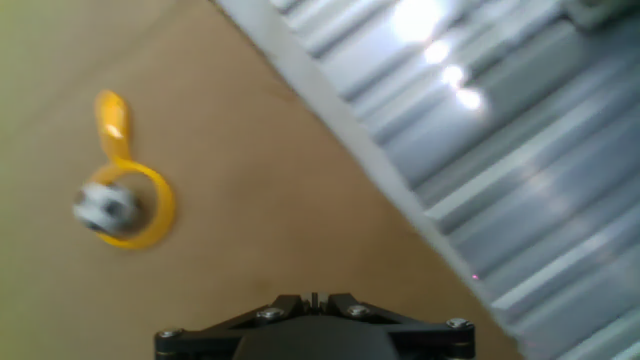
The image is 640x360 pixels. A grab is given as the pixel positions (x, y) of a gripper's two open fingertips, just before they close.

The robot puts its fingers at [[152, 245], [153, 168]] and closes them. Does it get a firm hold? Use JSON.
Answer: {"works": false, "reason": "slips"}

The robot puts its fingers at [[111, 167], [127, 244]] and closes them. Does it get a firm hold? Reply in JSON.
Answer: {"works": true}

